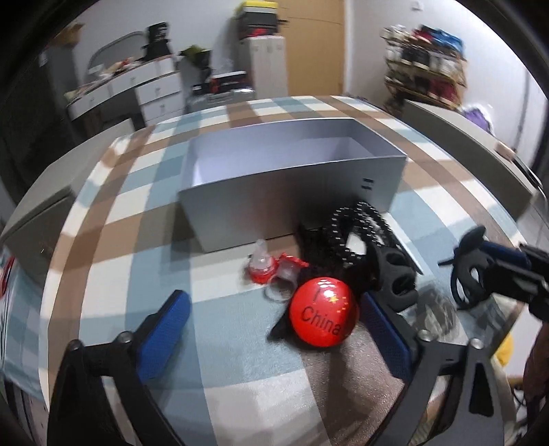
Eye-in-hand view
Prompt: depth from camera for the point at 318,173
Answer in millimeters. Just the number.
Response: 139

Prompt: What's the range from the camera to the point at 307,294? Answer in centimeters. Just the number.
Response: 11.9

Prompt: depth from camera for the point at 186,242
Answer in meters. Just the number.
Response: 0.178

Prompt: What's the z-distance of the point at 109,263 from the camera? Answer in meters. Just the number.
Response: 0.164

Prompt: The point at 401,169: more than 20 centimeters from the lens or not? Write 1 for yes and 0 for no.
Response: 0

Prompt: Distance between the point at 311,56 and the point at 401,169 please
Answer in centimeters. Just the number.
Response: 234.7

